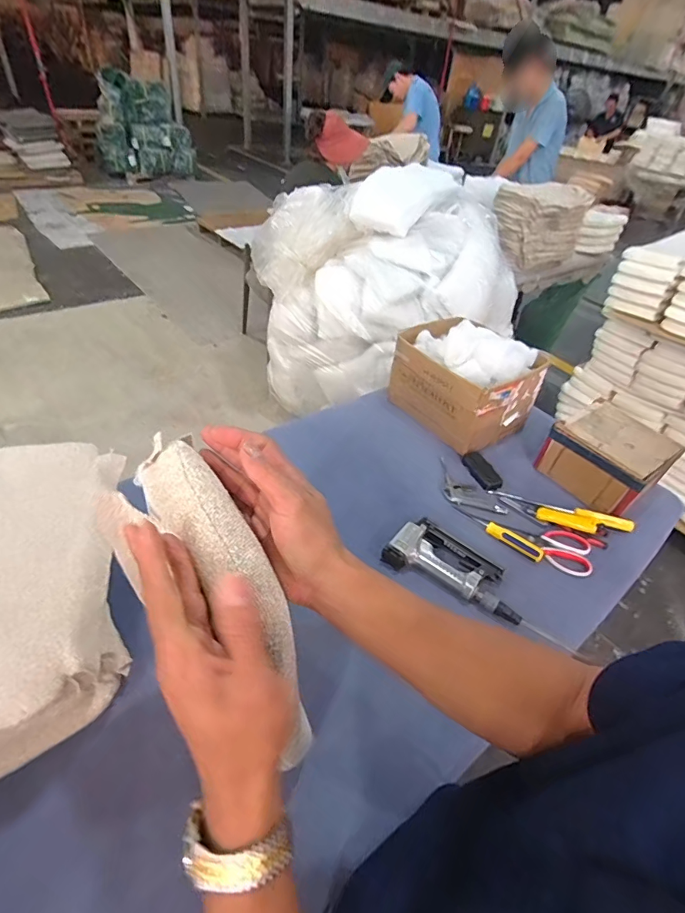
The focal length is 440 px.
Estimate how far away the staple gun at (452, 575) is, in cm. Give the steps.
Edges: (381, 552), (521, 618)
Physical size ≈ 28.7 cm
Apparent size = √((521 - 381)² + (618 - 552)²) = 155 px
Depth = focal length · physical size / apparent size = 440 · 28.7 / 155 = 81.5 cm
